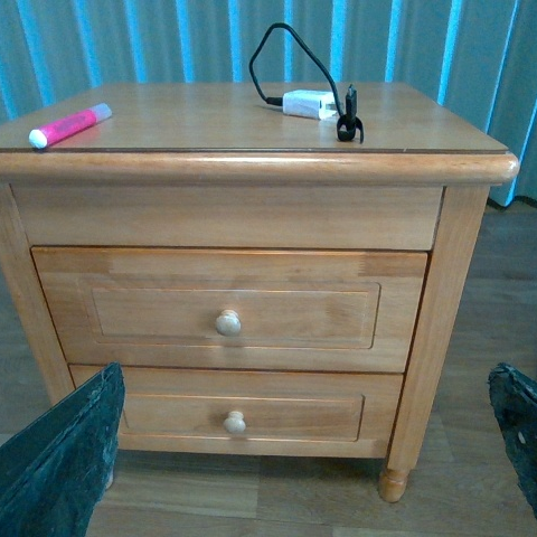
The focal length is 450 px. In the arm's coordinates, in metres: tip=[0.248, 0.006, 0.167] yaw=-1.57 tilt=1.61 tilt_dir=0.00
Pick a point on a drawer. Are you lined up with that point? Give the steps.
Drawer: at (129, 317)
Going straight down, the gripper lands: below the picture
Error right in the picture ≈ -0.156 m
Error up in the picture ≈ 0.320 m
Picture right, in the arm's axes = (cos(yaw), sin(yaw)) = (cos(-1.57), sin(-1.57)) = (0.001, -1.000)
Picture up, in the arm's axes = (-sin(yaw), cos(yaw)) = (1.000, 0.001)
Move = error right × picture right + error up × picture up = -0.156 × (0.001, -1.000) + 0.320 × (1.000, 0.001) = (0.320, 0.156) m
Goal = tip + move = (0.248, 0.006) + (0.320, 0.156) = (0.568, 0.162) m
Distance to move = √(0.320² + 0.156²) = 0.356 m
Lined up (within 0.02 m)? 0.356 ≥ 0.02, so no
